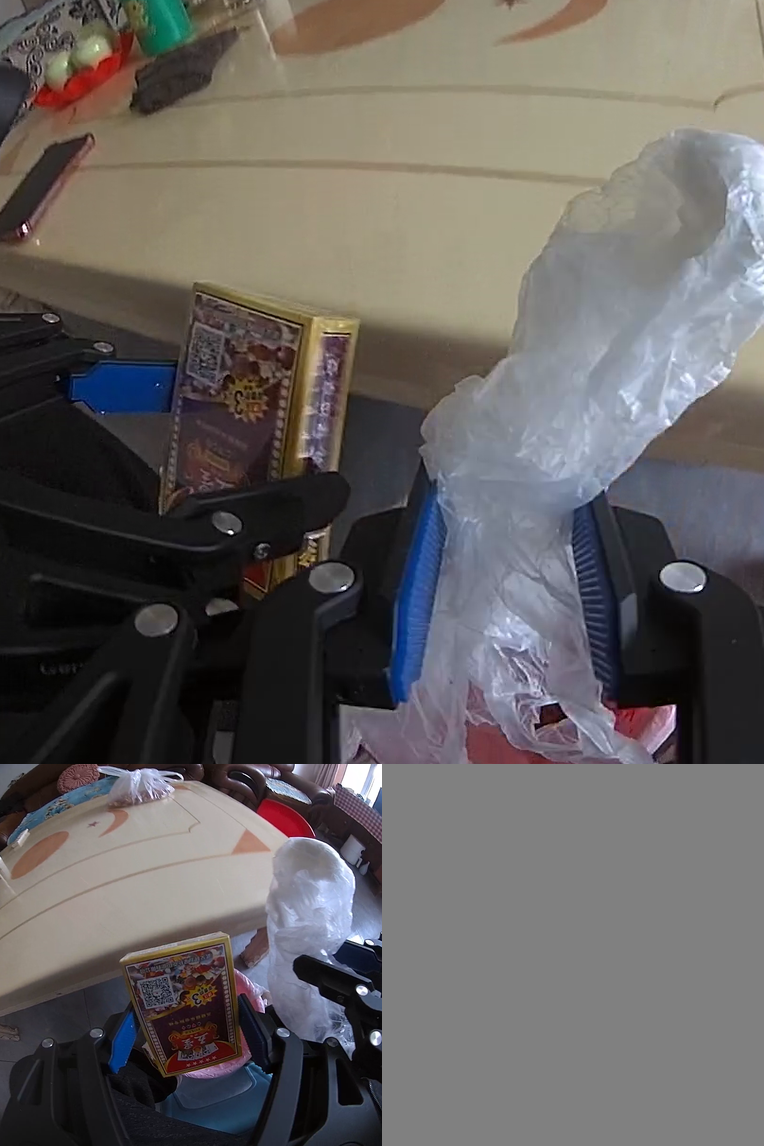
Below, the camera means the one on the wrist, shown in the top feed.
Tell me how far into the scene the beige table near (513,139) sits, measured from the camera. Report lengths in millimetres.
337 mm
How far is the phone near (40,186) from where the picture was taken? Report lengths in millimetres.
509 mm
Quick one: depth of the spot at pixel (237,425)? Report lengths in millimetres.
168 mm
Can you see whether the spot at pixel (32,273) or the box near (259,385) is farther from the camera?
the spot at pixel (32,273)
How much distance lies between the phone near (40,186) and the box near (259,385), point to point? Report lengths in millimetres.
517 mm
